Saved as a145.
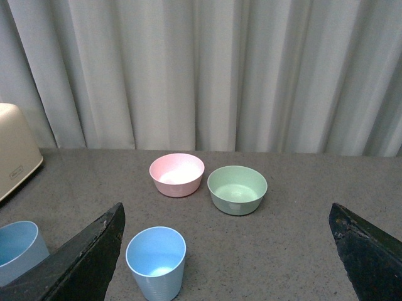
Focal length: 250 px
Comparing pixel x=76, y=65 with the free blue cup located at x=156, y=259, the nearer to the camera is the free blue cup located at x=156, y=259.
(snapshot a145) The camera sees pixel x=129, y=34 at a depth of 572mm.
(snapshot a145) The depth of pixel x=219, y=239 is 436mm.
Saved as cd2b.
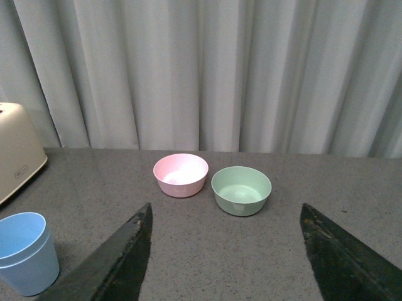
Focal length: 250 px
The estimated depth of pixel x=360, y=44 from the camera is 569mm.
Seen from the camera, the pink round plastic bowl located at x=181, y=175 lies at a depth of 596mm.
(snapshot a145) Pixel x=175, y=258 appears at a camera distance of 370mm.
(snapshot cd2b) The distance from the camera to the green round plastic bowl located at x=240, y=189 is 546mm.
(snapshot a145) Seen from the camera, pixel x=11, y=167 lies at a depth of 531mm.
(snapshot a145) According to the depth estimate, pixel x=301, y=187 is 560mm from the camera.
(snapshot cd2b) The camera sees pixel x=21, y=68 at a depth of 599mm.
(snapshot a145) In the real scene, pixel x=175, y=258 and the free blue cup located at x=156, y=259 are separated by 30mm, point to point.
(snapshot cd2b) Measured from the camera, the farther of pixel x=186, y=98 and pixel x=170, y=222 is pixel x=186, y=98.
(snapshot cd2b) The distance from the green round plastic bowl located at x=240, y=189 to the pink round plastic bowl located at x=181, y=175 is 145mm.
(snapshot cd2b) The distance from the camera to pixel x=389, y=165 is 641mm.
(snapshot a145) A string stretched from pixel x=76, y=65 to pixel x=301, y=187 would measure 605mm.
